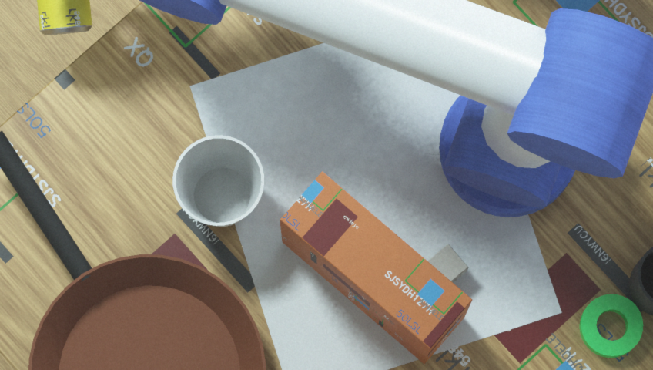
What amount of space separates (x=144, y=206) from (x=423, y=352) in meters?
0.337

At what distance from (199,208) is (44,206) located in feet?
0.539

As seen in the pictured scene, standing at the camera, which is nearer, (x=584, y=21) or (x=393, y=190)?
(x=584, y=21)

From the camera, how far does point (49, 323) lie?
2.837 meters

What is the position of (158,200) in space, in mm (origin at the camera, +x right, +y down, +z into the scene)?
(-174, 16, 2894)

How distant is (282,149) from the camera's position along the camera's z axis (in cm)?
290.2

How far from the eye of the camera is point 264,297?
2878 millimetres

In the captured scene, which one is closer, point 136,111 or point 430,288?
point 430,288

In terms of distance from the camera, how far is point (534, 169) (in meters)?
2.751

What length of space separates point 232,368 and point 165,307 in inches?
3.63

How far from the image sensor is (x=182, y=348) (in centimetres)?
286.6

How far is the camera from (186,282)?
9.387 feet

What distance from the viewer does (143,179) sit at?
114.07 inches

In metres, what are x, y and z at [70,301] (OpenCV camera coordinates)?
(-0.260, 0.118, 2.846)

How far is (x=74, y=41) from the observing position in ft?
11.609

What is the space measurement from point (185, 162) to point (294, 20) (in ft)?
0.879

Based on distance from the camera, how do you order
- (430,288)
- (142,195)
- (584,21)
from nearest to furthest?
(584,21) → (430,288) → (142,195)

